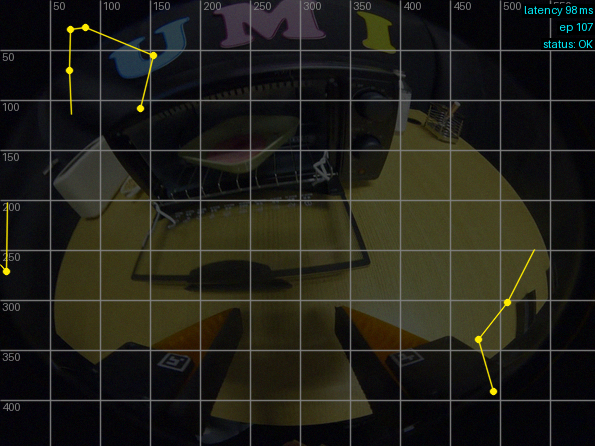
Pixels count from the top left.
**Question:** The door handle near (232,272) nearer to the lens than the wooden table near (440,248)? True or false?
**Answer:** true

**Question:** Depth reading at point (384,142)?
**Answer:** approximately 21.8 centimetres

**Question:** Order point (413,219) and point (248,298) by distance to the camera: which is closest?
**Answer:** point (248,298)

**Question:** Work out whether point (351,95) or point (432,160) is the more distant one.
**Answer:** point (432,160)

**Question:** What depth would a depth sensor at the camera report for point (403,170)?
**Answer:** approximately 31.3 centimetres

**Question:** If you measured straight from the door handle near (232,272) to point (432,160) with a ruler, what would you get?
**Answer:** approximately 43.6 centimetres

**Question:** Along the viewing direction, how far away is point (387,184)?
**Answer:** approximately 29.1 centimetres

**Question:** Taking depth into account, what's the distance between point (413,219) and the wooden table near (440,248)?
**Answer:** approximately 5.8 centimetres

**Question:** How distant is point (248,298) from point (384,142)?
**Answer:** approximately 25.7 centimetres

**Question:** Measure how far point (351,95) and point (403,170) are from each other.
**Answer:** approximately 20.6 centimetres

